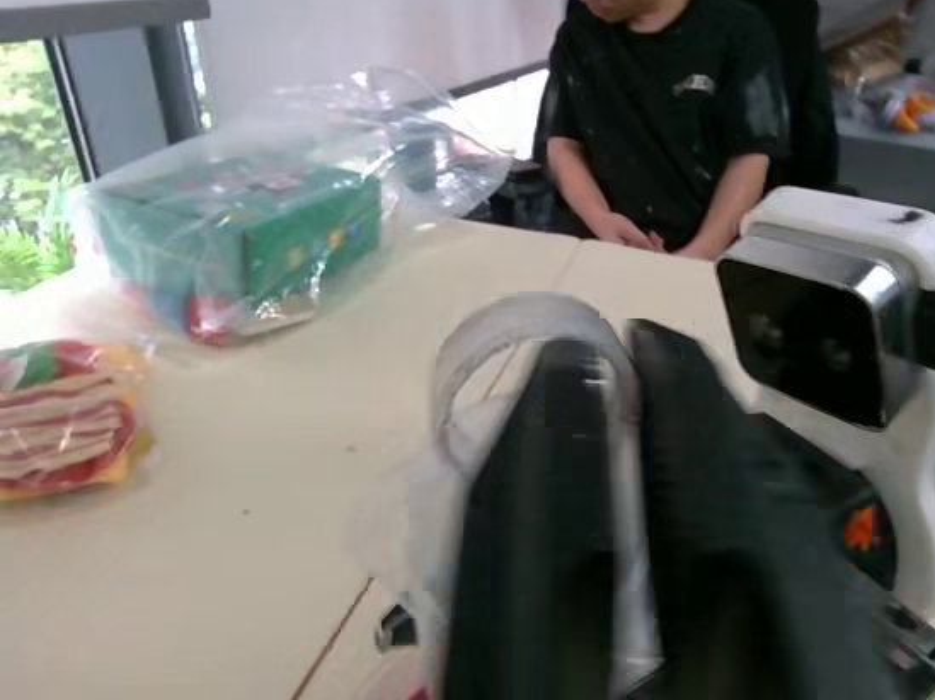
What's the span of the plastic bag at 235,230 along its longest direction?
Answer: 32.9 cm
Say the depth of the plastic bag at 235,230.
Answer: 44.8 cm
